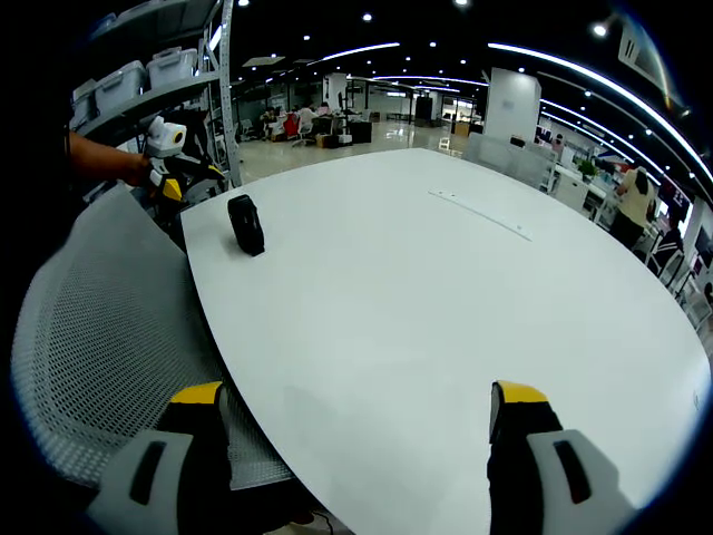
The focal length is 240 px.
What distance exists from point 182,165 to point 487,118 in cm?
567.4

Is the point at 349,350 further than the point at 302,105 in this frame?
No

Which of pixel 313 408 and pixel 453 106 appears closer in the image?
pixel 313 408

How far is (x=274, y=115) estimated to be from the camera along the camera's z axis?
15.848ft

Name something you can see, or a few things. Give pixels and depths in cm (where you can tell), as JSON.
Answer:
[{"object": "tape measure", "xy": [246, 223], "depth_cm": 34.9}, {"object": "mesh chair seat", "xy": [101, 336]}]

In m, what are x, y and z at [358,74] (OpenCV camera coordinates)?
(-0.075, -5.562, 4.764)

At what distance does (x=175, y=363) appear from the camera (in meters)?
0.18

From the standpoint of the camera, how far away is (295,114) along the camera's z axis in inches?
167.27

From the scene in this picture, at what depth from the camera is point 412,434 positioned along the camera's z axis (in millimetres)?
174

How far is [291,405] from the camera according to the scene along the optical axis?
19.3cm

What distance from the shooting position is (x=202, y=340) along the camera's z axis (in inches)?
10.10

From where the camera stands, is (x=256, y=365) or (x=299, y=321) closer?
(x=256, y=365)

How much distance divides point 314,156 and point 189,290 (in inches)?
155.78

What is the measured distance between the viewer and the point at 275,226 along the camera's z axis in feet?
1.44

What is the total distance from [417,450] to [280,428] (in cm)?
12.5

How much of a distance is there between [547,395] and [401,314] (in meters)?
0.21

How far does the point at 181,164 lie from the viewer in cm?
33.5

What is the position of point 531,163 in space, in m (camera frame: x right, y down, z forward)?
(0.811, -0.530, 0.805)
